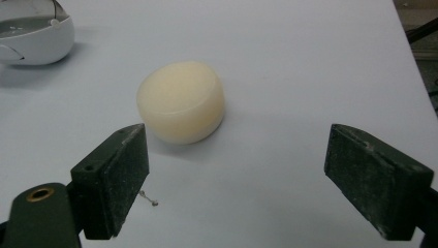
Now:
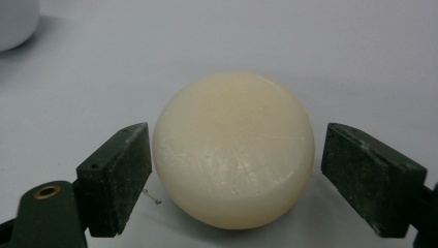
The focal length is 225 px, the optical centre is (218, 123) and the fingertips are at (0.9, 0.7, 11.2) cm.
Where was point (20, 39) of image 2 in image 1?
[57, 57]
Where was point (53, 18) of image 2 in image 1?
[82, 43]
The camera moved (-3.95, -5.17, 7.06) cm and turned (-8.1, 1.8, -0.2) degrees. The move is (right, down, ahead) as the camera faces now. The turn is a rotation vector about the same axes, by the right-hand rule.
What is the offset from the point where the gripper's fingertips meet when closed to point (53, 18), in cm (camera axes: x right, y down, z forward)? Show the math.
In image 1: (82, 43)
Lens distortion: small, but the parallax is too slight for a reliable depth
Estimated depth ≈ 21.4 cm
Right of the camera ≈ -15.9 cm
Down from the camera ≈ -10.2 cm
Offset = (right, down, depth) - fingertips = (-15.9, -10.2, 21.4) - (0.9, 0.7, 11.2) = (-16.8, -10.9, 10.2) cm
Between the fingers? no
